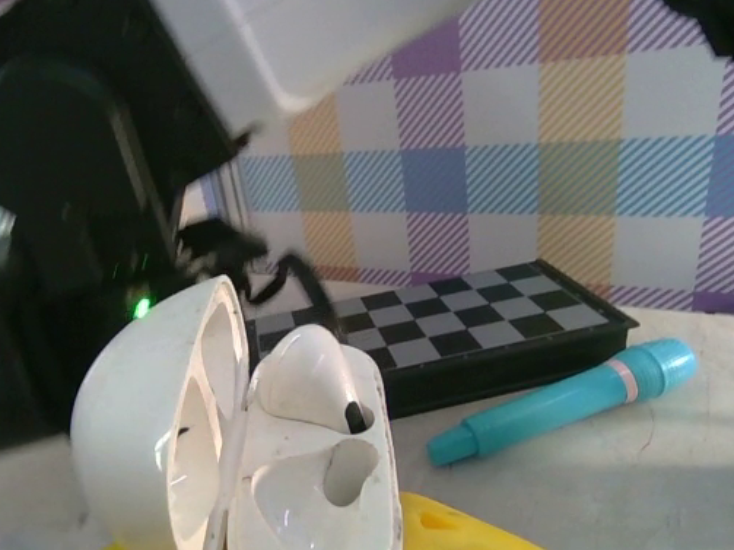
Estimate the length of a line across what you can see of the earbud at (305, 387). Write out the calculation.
Physical size: about 1.4 cm
Opposite edges: (259, 403), (349, 373)
Size in the image = sqrt((349 - 259)^2 + (403 - 373)^2) = 95 px
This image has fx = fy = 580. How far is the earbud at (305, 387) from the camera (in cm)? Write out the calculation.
Depth = focal length * physical size / size in the image = 580 * 1.4 / 95 = 8.5 cm
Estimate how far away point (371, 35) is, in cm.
15.4
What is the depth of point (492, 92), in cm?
67.4
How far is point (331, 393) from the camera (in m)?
0.080
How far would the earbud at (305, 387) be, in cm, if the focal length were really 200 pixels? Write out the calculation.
Depth = focal length * physical size / size in the image = 200 * 1.4 / 95 = 2.9 cm
